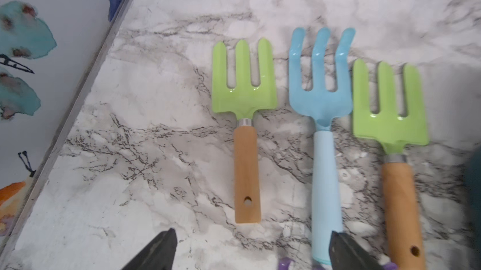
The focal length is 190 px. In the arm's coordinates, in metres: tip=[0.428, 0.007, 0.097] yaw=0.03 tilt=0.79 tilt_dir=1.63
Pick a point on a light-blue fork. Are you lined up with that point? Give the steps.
Light-blue fork: at (320, 96)
Where the gripper would land if lowered vertically: (254, 223)
Error right in the picture ≈ 0.069 m
Error up in the picture ≈ 0.111 m
Picture right, in the arm's axes = (cos(yaw), sin(yaw)) = (cos(0.03), sin(0.03)) = (1.000, 0.030)
Picture up, in the arm's axes = (-sin(yaw), cos(yaw)) = (-0.030, 1.000)
Move = error right × picture right + error up × picture up = 0.069 × (1.000, 0.030) + 0.111 × (-0.030, 1.000) = (0.066, 0.113) m
Target = tip + move = (0.428, 0.007) + (0.066, 0.113) = (0.494, 0.120) m
Length of the move = √(0.066² + 0.113²) = 0.131 m
Lined up (within 0.02 m)? 0.131 ≥ 0.02, so no
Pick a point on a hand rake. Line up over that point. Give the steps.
Hand rake: at (246, 133)
Where the gripper would land if lowered vertically: (254, 223)
Error right in the picture ≈ -0.007 m
Error up in the picture ≈ 0.072 m
Picture right, in the arm's axes = (cos(yaw), sin(yaw)) = (cos(0.03), sin(0.03)) = (1.000, 0.030)
Picture up, in the arm's axes = (-sin(yaw), cos(yaw)) = (-0.030, 1.000)
Move = error right × picture right + error up × picture up = -0.007 × (1.000, 0.030) + 0.072 × (-0.030, 1.000) = (-0.009, 0.072) m
Target = tip + move = (0.428, 0.007) + (-0.009, 0.072) = (0.419, 0.079) m
Length of the move = √((-0.009)² + 0.072²) = 0.073 m
Lined up before the move (within 0.02 m)? 0.073 ≥ 0.02, so no
